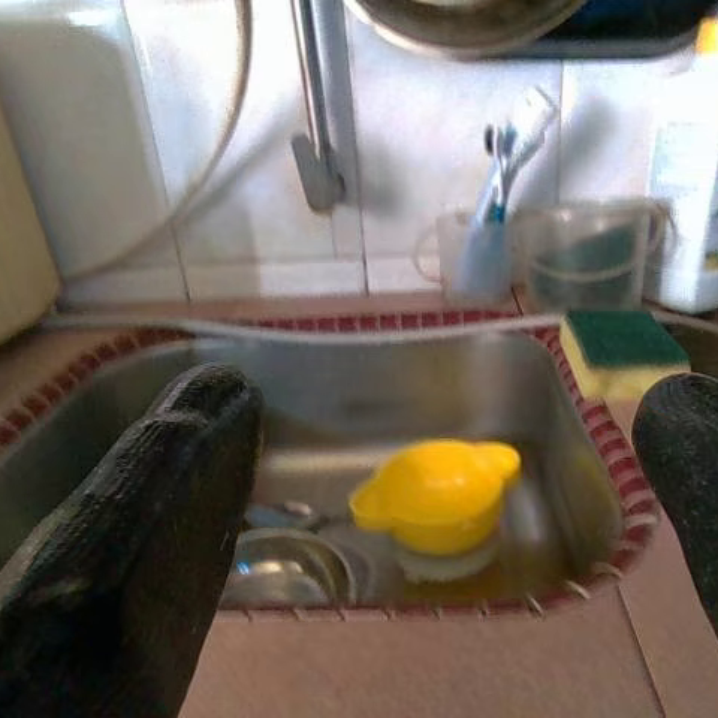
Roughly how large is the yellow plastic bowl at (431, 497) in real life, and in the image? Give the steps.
Physical span ≈ 12.0 cm
Edge pixels: (350, 497), (501, 497)
Apparent span = 501 - 350 = 151 px
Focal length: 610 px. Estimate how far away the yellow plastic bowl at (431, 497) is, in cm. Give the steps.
Distance = focal length * physical span / apparent span = 610 * 12.0 / 151 = 48.5 cm
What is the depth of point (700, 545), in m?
0.08
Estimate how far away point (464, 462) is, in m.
0.52
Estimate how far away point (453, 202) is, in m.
0.58
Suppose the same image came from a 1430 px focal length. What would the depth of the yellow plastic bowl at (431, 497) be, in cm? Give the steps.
Distance = focal length * physical span / apparent span = 1430 * 12.0 / 151 = 113.6 cm
